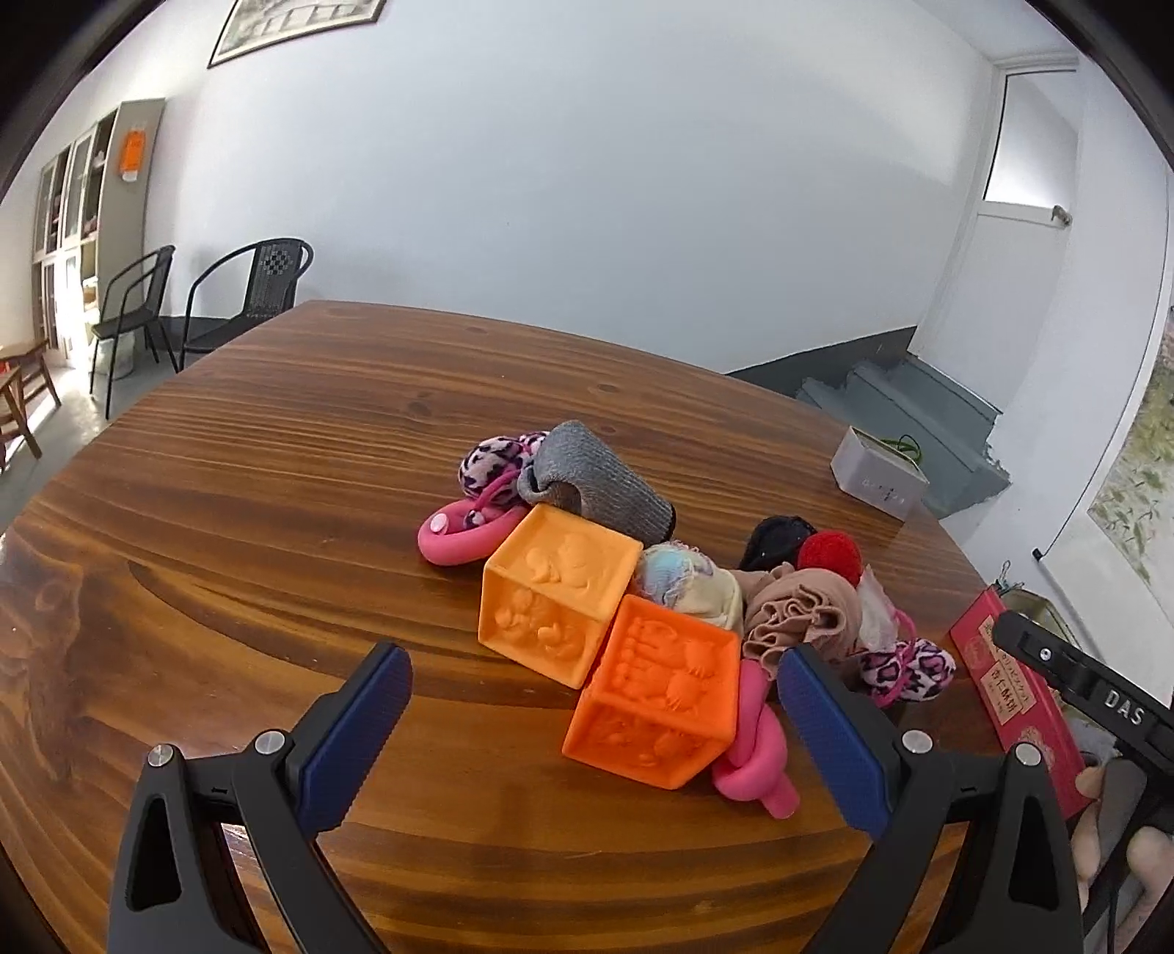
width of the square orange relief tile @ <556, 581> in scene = 5 cm
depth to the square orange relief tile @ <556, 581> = 18 cm
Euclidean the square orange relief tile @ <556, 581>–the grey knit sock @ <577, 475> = 5 cm
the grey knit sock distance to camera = 20 cm
